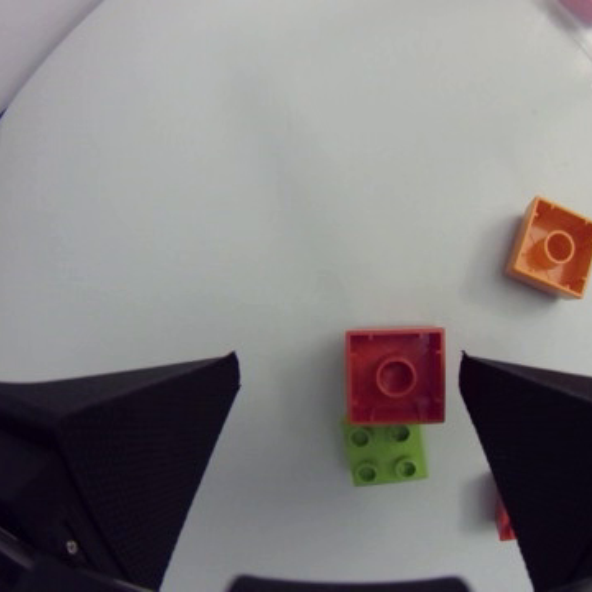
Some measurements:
- Can you tell me if the red duplo brick seen at (393, 356) is narrow enough for a gripper that opens to 60 mm?
Options: Yes | No
- Yes
- Horizontally in the image, is the orange brick seen at (555, 245) on the left or the right of the red duplo brick seen at (393, 356)?
Options: left | right
- right
- Tell me the move, in the camera's own directions (left/right, up/down, forward/back), that brings the green brick seen at (383, 446) to where the orange brick seen at (555, 245) is.
Options: 68 mm to the right, 79 mm down and 4 mm back | 68 mm to the left, 79 mm up and 4 mm back | 68 mm to the left, 79 mm down and 4 mm back | 68 mm to the right, 79 mm up and 4 mm back
- 68 mm to the right, 79 mm up and 4 mm back
- In the frame, which way do you look from the green brick seen at (383, 446) to find the red duplo brick seen at (393, 356): down or up?
Options: up | down
- up
